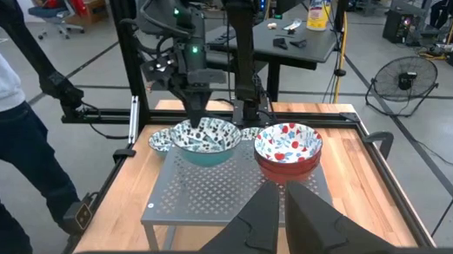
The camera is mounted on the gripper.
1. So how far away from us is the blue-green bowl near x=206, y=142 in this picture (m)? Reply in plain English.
It's roughly 0.526 metres from the lens.
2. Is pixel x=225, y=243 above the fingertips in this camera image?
No.
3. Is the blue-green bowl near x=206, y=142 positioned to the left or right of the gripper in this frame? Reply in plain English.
I'm going with left.
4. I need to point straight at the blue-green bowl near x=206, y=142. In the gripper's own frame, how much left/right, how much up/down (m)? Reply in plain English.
The gripper should go 0.101 metres left and 0.127 metres down.
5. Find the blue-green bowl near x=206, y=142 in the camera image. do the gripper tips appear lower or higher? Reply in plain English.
In the camera image, the gripper tips appear lower than the blue-green bowl near x=206, y=142.
